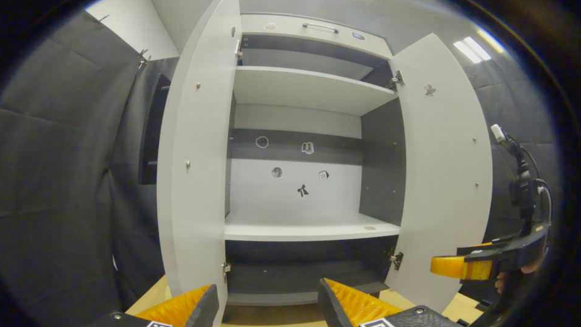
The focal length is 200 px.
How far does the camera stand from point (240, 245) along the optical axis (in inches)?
23.82

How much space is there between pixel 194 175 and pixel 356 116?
2.296 feet

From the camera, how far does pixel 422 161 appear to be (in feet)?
1.361

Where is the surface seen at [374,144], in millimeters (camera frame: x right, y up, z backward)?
(300, 82, -648)

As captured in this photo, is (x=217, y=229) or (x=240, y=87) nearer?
(x=217, y=229)

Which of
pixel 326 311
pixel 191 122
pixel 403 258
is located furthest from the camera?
pixel 403 258

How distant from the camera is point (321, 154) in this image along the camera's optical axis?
2.281ft

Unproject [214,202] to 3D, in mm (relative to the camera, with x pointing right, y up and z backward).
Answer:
(-127, -73, -304)

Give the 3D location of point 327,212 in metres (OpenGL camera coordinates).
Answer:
(0.138, -0.196, -0.677)

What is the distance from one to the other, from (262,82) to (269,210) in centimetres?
47.1

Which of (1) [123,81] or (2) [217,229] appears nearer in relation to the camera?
(2) [217,229]

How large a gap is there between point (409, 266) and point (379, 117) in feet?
1.749

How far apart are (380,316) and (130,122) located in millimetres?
952

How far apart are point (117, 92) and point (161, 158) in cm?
93.4

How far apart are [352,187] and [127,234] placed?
0.909 m

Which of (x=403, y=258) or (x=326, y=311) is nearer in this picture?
(x=326, y=311)

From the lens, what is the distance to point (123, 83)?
2.029 feet

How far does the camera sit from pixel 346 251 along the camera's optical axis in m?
0.672

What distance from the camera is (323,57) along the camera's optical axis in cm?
61.1

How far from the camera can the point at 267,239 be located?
0.384 m

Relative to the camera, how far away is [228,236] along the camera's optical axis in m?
0.374

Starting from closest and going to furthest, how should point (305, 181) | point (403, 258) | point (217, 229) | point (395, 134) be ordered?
point (217, 229) < point (403, 258) < point (395, 134) < point (305, 181)

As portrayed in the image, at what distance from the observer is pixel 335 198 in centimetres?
68.8
